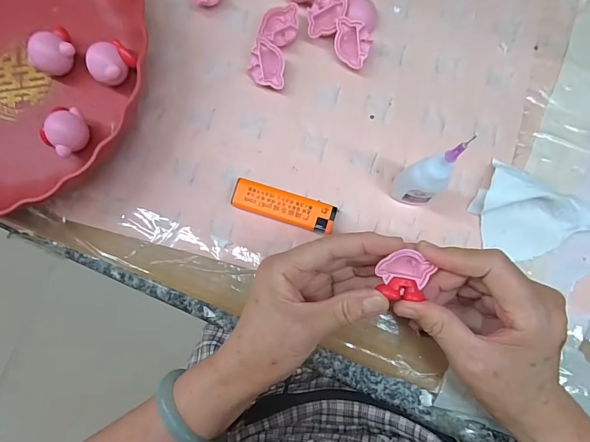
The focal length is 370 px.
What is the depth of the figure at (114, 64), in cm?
28.8
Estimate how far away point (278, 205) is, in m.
0.282
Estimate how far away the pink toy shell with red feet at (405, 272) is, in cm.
23.5
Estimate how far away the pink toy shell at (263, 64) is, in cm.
29.4
